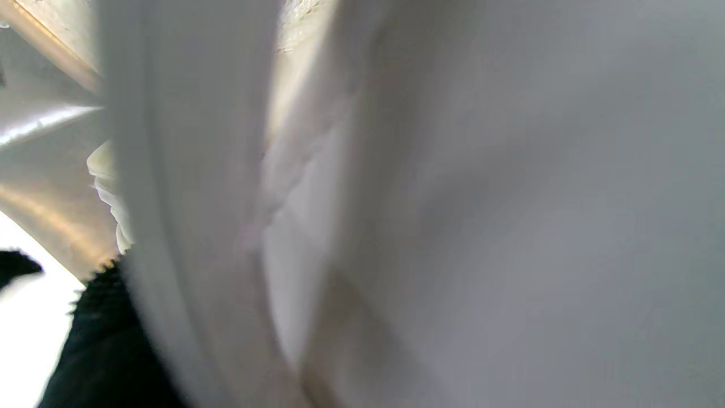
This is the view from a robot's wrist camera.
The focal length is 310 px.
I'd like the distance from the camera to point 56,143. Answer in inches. 16.6 inches
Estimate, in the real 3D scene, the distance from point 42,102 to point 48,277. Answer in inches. 10.7 inches
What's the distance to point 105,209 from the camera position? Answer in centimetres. 40.8 centimetres
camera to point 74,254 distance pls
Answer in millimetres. 372 millimetres
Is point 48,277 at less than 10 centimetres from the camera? no
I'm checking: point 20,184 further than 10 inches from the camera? yes
